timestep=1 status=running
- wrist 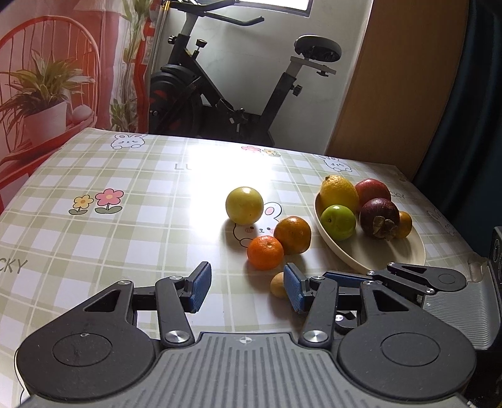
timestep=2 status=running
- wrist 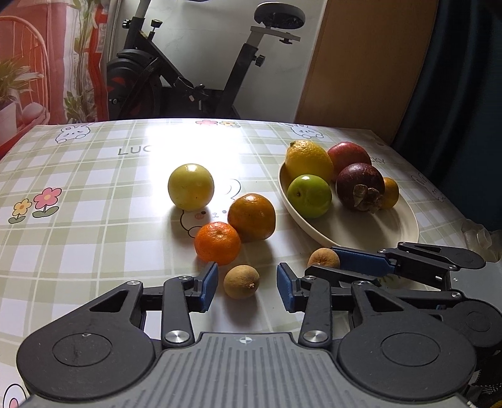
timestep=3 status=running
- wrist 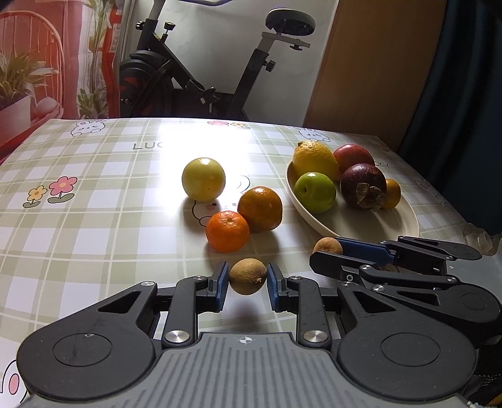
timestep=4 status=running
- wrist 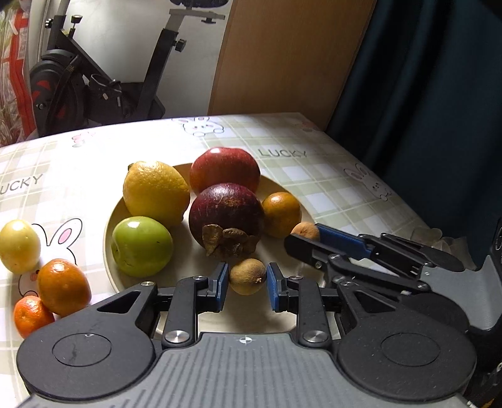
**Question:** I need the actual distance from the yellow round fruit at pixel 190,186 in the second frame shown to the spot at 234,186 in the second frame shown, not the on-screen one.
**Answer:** approximately 77 mm

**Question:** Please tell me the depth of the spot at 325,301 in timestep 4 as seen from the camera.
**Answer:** approximately 92 mm

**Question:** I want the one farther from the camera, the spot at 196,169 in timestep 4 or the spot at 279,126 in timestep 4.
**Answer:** the spot at 279,126 in timestep 4

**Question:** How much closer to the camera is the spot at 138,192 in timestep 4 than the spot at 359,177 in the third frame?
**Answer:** 73 mm

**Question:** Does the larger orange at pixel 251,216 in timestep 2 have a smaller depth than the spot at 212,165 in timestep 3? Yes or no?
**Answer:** yes

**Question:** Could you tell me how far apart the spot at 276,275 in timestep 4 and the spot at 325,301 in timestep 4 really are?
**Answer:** approximately 35 mm

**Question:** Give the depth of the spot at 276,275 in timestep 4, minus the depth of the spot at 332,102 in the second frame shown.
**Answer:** -458 mm

